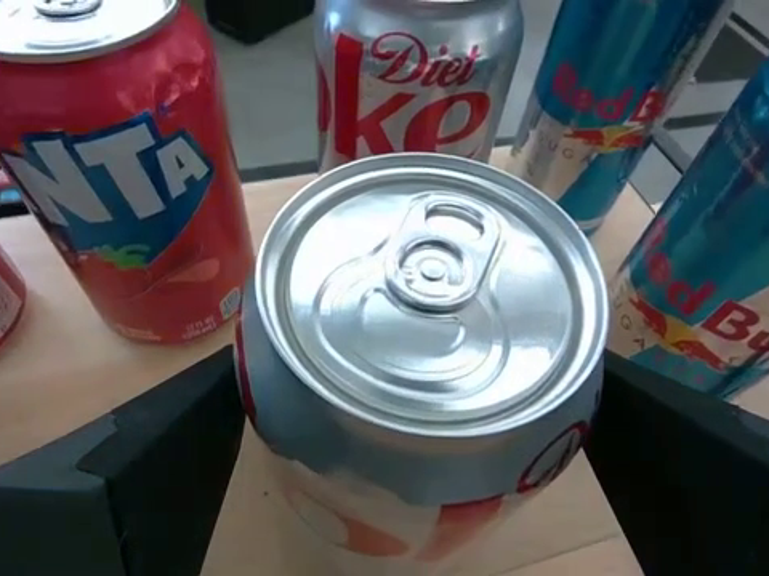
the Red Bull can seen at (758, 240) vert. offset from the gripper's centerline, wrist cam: up by 2.4 cm
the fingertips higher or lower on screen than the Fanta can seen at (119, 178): lower
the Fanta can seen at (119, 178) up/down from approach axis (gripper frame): up by 3.5 cm
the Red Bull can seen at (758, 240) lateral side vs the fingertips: right
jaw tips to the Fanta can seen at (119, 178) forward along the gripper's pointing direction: 3.7 cm
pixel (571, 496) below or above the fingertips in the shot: below
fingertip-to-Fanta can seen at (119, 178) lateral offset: left by 7.5 cm
